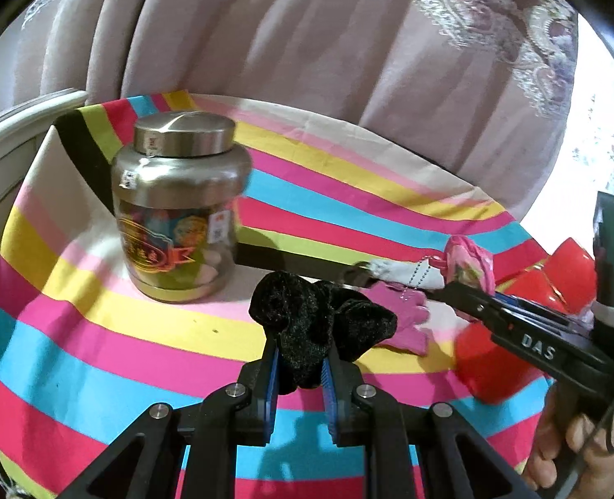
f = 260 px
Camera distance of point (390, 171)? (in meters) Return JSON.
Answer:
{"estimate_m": 0.515}
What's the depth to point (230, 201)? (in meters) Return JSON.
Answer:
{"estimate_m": 0.209}
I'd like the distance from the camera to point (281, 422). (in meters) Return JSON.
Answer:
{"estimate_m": 0.175}
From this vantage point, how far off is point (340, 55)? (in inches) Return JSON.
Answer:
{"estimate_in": 14.8}
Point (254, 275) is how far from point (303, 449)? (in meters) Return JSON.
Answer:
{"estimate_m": 0.201}
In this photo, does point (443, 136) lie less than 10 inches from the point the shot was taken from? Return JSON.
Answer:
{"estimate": false}
